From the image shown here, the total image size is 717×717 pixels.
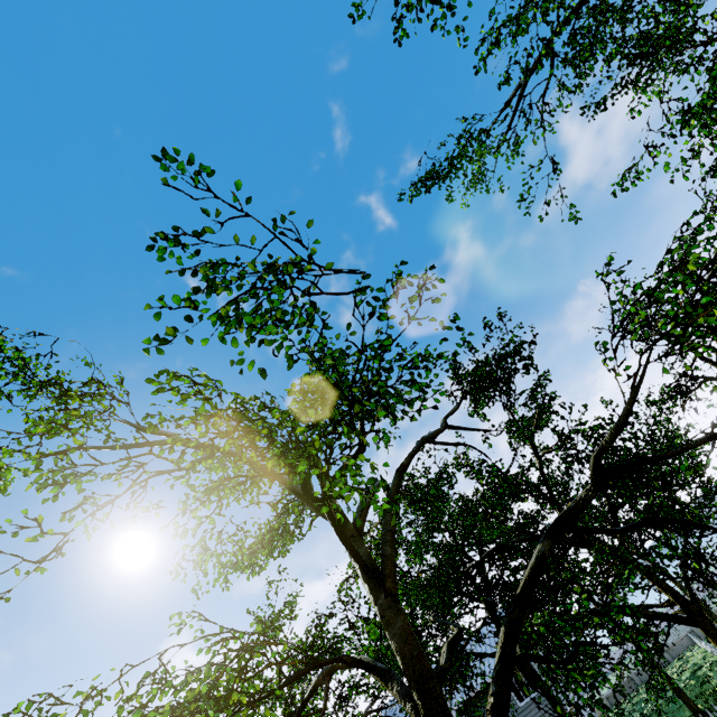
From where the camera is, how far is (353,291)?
4.45 metres

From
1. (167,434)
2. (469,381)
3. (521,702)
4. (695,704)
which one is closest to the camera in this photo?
(167,434)

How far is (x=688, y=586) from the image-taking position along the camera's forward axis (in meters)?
9.96

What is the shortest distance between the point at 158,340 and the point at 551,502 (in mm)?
12643

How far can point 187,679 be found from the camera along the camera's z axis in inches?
196

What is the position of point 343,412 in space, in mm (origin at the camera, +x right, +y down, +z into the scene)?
(-255, 916, 6047)

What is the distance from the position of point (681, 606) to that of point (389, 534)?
29.1ft

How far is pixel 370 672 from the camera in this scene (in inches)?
229

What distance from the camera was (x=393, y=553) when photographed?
5938 millimetres

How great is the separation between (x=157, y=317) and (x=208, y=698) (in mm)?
5311

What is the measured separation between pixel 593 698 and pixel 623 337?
226 inches

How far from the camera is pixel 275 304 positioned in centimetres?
349

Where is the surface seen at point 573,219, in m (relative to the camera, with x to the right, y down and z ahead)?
(11.63, -7.56, 19.44)

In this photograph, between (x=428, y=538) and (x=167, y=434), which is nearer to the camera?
(x=167, y=434)

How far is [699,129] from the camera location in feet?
45.2

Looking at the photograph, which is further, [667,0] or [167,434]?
[667,0]

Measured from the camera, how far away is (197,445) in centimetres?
741

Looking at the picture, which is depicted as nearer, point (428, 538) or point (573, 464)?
point (573, 464)

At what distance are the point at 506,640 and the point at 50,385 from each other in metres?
8.92

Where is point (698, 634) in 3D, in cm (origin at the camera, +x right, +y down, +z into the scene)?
(2903, 2358, 3061)

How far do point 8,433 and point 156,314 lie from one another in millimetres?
5526

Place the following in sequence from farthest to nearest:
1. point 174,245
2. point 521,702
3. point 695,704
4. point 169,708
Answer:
point 521,702 → point 695,704 → point 169,708 → point 174,245

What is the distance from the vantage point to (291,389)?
14.1 feet
